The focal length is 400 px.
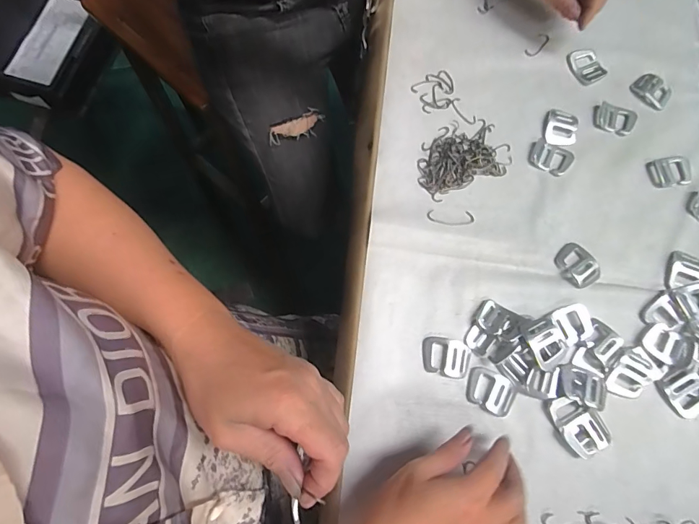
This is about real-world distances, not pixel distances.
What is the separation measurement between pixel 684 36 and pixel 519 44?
0.21 metres

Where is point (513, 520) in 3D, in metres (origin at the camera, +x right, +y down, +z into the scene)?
(0.120, 0.190, 0.295)

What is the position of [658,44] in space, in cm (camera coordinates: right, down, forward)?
(37.4, -26.4, 48.7)

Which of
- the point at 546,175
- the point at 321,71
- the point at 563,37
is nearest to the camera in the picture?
the point at 546,175

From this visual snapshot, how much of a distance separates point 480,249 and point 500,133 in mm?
139

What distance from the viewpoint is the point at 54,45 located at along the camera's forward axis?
100.3cm

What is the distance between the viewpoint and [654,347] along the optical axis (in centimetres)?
39.0

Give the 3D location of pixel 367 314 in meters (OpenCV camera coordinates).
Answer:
(0.018, 0.051, 0.392)

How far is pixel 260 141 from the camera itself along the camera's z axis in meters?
0.61

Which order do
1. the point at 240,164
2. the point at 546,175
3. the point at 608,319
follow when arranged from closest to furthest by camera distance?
the point at 608,319
the point at 546,175
the point at 240,164

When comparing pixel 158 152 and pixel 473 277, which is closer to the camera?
pixel 473 277

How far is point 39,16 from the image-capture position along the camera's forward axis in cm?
101.4

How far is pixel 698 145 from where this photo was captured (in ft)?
1.49

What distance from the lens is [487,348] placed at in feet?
1.25

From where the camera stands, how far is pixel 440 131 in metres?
0.45

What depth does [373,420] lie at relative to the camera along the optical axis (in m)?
0.37

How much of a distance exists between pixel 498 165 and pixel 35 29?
1.21 metres

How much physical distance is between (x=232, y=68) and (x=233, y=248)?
0.71 metres

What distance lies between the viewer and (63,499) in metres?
0.17

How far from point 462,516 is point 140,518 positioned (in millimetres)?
201

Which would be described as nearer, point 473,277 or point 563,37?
point 473,277

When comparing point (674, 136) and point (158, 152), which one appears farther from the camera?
point (158, 152)

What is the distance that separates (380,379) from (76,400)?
0.26 m
